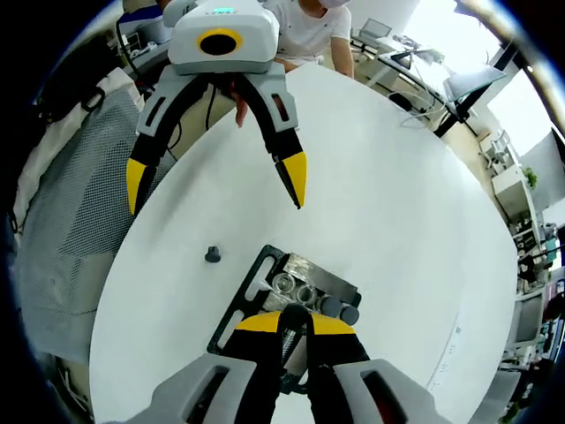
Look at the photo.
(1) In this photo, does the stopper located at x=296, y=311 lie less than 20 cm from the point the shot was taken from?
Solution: yes
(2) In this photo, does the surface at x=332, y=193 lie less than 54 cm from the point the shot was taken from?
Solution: yes
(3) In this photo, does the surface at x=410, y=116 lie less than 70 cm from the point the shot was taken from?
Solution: yes
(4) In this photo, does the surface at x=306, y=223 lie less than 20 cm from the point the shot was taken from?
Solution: no
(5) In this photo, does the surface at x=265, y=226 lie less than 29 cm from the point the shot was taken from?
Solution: yes
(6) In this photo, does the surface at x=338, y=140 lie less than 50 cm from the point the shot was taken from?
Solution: yes
